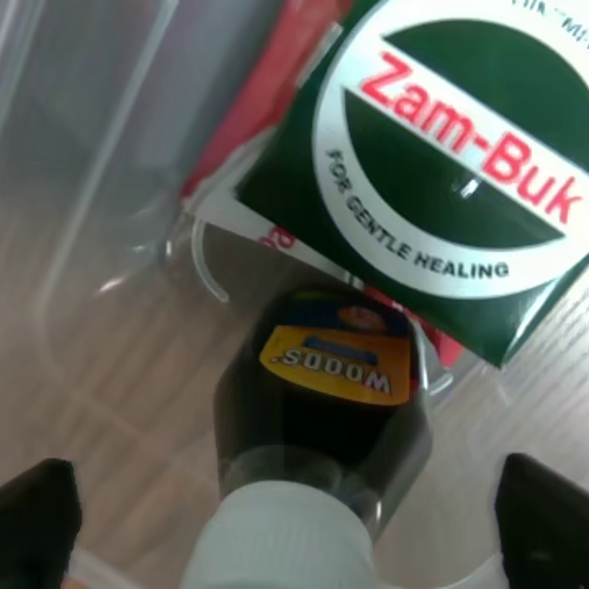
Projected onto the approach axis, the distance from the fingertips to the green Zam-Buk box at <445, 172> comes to 2.1 cm.
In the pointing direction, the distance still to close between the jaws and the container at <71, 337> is 10.7 cm.
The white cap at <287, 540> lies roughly 1.5 cm from the fingertips.
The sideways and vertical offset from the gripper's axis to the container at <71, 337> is 7.8 cm left and 3.3 cm down.
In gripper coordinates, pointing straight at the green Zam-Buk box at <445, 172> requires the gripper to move up.
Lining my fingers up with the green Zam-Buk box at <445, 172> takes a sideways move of 3.0 cm right.
